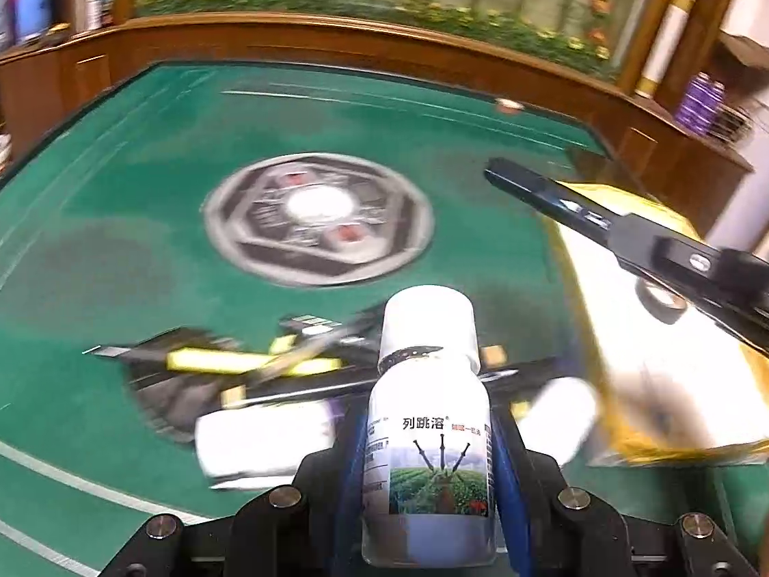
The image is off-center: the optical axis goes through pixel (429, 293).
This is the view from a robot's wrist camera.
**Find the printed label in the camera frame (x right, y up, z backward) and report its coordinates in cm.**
(-0.1, -3.6, -9.2)

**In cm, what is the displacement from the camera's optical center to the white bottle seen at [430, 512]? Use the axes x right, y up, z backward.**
(0.1, -4.6, -8.7)

